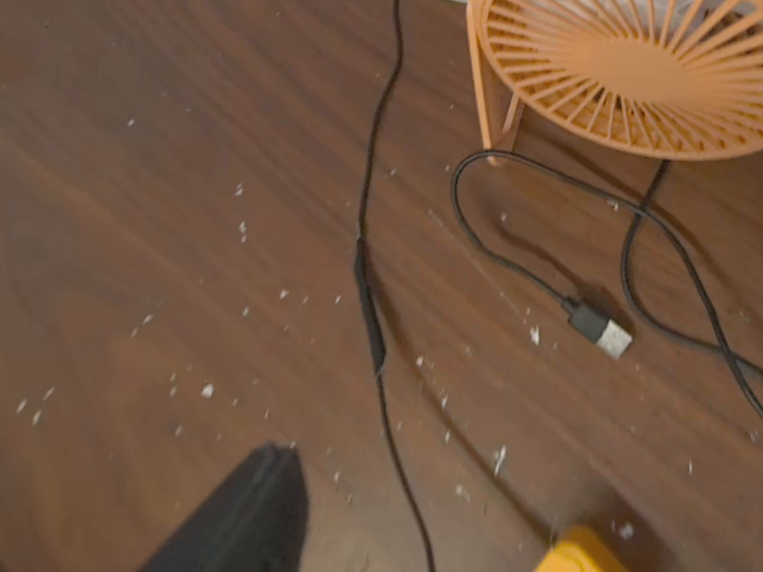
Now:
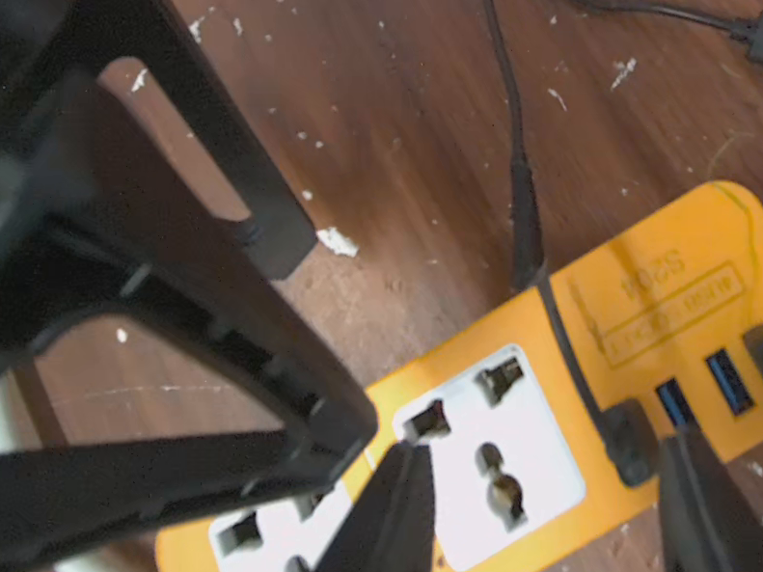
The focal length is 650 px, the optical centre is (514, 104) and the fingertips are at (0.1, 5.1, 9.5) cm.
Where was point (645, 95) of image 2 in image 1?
[516, 471]
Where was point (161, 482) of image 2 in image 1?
out of view
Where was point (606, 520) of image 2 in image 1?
out of view
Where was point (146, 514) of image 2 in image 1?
out of view
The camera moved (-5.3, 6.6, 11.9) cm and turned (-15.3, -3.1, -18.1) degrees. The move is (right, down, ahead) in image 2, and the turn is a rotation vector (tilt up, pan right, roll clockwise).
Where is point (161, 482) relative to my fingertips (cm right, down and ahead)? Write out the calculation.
In image 1: out of view, so can't triangulate
Estimated depth ≈ 9.5 cm
Right of the camera ≈ -5.2 cm
Down from the camera ≈ 5.2 cm
From the fingertips = (right, down, depth) - fingertips = (-5.2, 5.2, 9.5) - (0.1, 5.1, 9.5) = (-5.3, 0.1, 0.0) cm
Is that point where the fingertips would close? no
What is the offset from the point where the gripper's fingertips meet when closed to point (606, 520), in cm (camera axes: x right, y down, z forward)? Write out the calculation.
In image 1: out of view, so can't triangulate
Estimated depth ≈ 13.6 cm
Right of the camera ≈ 1.9 cm
Down from the camera ≈ 8.1 cm
From the fingertips = (right, down, depth) - fingertips = (1.9, 8.1, 13.6) - (0.1, 5.1, 9.5) = (1.8, 3.0, 4.1) cm
Is that point where the fingertips would close? no
